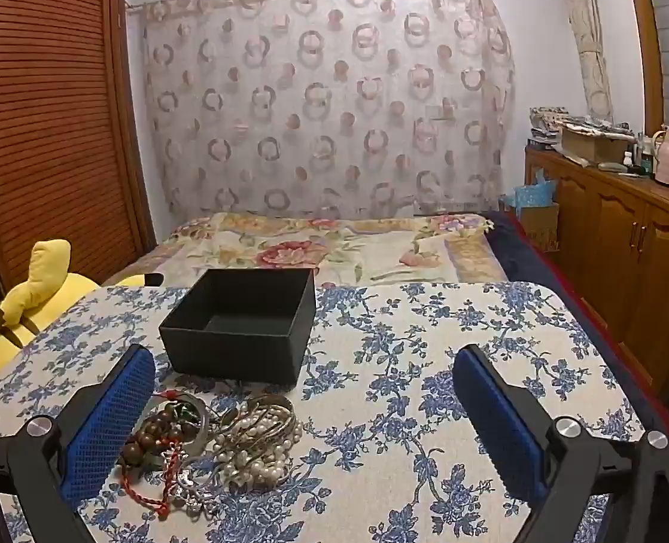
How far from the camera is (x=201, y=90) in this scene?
198.9 centimetres

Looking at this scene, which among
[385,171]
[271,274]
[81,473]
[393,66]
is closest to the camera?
[81,473]

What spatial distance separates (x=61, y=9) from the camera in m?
0.731

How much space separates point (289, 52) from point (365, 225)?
1212 mm

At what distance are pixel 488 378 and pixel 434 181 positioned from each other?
2.229m

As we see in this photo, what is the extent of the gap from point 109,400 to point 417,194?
2.265 meters

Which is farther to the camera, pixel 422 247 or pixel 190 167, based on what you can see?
pixel 190 167

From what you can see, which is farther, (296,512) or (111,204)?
(111,204)

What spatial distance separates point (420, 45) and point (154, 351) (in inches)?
84.58

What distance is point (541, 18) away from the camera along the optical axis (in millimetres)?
1653

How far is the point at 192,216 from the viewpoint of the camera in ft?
7.709

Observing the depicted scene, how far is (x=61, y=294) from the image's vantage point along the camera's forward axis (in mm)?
642

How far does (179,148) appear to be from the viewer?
2.151 m

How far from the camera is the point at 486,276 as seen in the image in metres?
1.066

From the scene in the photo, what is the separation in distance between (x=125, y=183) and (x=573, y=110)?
2599 mm

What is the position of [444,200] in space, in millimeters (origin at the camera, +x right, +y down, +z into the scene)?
(692, -433, 2211)

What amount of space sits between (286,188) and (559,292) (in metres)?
1.727

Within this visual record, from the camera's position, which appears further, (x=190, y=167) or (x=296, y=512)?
(x=190, y=167)

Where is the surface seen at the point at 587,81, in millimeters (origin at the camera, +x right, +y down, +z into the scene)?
(1481, -1037, 1524)

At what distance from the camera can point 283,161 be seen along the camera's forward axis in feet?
7.121

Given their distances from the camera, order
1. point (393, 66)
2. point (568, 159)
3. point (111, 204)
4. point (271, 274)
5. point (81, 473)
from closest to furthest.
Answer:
1. point (81, 473)
2. point (271, 274)
3. point (111, 204)
4. point (568, 159)
5. point (393, 66)

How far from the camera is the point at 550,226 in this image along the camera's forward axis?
5.615 ft

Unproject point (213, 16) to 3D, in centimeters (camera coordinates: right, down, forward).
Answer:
(-72.0, -156.8, 178.4)
